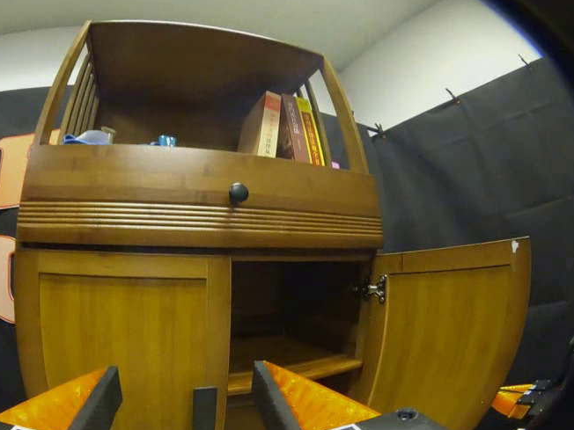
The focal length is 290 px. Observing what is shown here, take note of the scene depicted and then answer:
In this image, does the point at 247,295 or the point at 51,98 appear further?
the point at 247,295

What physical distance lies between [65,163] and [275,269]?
1.946 ft

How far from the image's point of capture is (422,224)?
119.1cm

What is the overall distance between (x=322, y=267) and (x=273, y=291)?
190mm

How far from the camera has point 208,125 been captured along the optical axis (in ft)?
2.68

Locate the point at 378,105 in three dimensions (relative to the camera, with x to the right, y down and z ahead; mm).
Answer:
(857, -1022, 2158)

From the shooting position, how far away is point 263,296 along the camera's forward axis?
72.5cm

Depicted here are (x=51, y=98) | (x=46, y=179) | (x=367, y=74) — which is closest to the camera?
(x=46, y=179)

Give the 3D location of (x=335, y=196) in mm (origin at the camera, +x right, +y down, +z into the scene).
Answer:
(82, -35, 462)

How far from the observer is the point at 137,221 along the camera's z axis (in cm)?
29.5

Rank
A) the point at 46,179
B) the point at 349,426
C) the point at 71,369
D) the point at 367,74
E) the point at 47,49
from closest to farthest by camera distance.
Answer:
the point at 349,426 < the point at 71,369 < the point at 46,179 < the point at 47,49 < the point at 367,74

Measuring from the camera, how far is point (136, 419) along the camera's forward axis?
0.764 ft

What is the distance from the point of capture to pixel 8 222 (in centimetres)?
52.5

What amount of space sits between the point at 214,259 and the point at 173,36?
2.049ft

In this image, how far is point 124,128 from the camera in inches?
26.98

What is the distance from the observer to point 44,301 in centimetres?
21.5

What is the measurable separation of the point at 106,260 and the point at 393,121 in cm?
224.1

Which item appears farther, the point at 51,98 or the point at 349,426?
the point at 51,98

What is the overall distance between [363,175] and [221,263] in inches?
12.61

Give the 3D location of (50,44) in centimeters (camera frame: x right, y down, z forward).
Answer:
(-137.6, -142.7, 106.0)

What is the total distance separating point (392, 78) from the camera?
6.584 feet

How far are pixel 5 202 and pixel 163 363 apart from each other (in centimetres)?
78.4

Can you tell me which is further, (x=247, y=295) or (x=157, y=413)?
(x=247, y=295)
